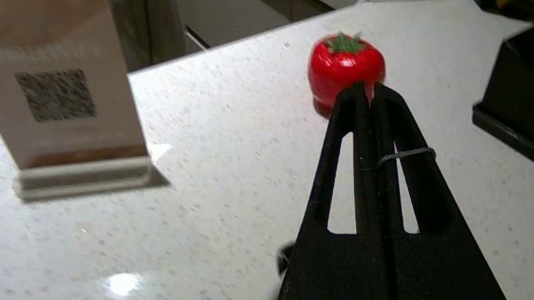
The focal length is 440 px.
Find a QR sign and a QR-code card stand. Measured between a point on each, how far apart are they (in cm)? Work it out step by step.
QR sign: pixel (55, 90), depth ~ 31.4 cm
QR-code card stand: pixel (30, 38), depth ~ 28.7 cm
Offset across the image ~ 3.2 cm
Depth offset = 31.4 - 28.7 = 2.7 cm
Straight-line distance = sqrt(offset across the image**2 + depth offset**2) = sqrt(3.2**2 + 2.7**2) = 4.2 cm
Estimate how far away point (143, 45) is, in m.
1.740
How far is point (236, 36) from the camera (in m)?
1.093
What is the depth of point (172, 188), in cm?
35.6
